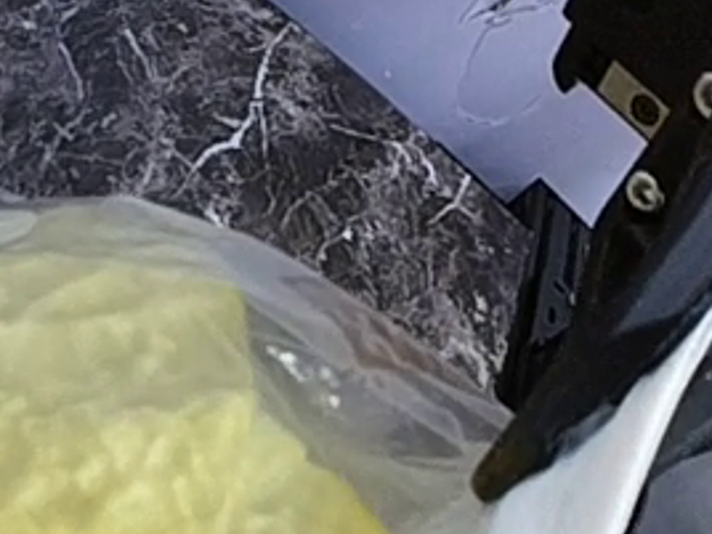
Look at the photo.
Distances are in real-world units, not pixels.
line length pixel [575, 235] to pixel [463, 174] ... 13 centimetres
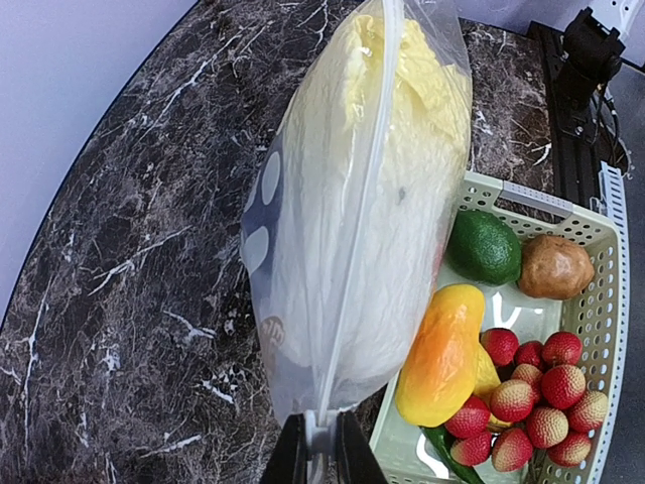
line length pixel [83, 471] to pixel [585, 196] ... 73 centimetres
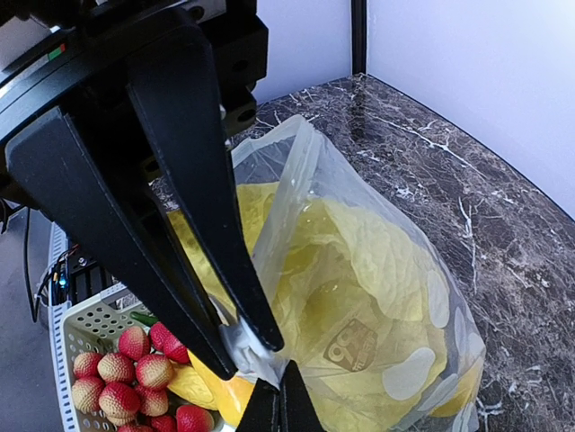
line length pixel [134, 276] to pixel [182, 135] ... 3 centimetres
